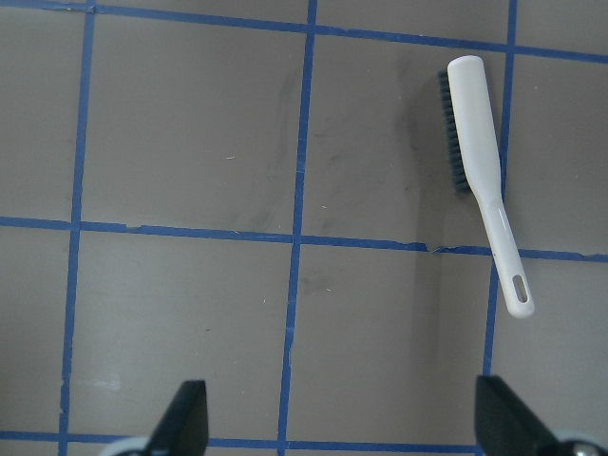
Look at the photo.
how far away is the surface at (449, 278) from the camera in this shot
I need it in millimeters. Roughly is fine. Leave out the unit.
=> 516
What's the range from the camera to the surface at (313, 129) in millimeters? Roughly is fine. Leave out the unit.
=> 499
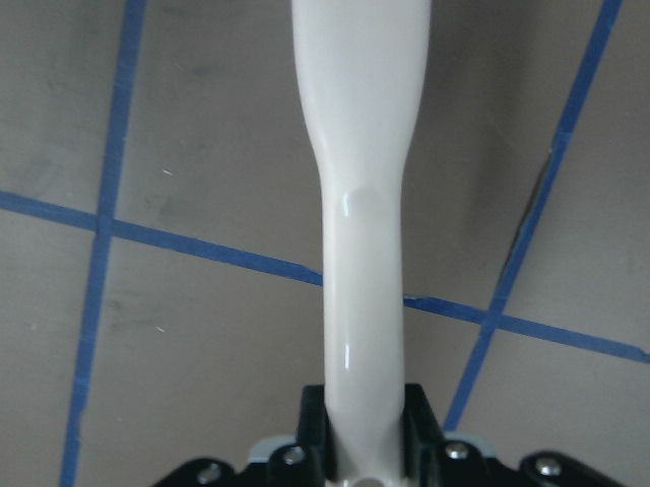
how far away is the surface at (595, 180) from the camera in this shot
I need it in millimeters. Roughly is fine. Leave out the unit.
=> 269
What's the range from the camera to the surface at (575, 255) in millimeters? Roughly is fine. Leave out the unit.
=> 282
